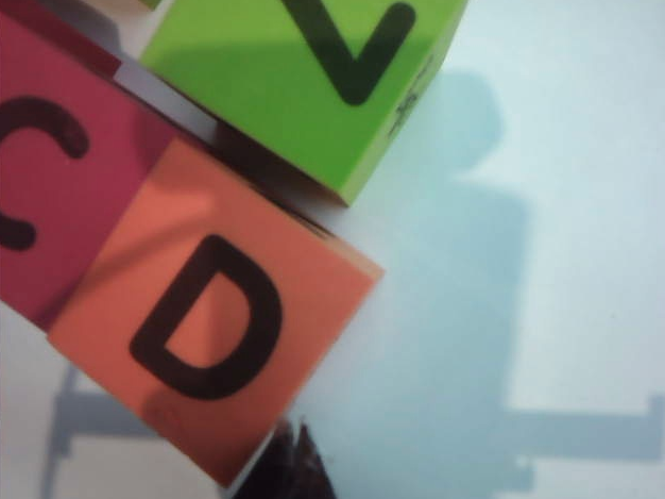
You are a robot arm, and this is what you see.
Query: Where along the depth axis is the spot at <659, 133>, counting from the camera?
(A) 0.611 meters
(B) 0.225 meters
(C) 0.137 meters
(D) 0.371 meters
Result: (C) 0.137 meters
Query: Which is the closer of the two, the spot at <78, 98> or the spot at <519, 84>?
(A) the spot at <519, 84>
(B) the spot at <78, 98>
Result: (B) the spot at <78, 98>
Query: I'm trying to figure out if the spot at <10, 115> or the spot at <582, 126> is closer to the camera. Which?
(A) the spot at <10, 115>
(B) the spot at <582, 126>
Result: (A) the spot at <10, 115>
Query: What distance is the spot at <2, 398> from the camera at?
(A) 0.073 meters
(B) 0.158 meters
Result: (B) 0.158 meters
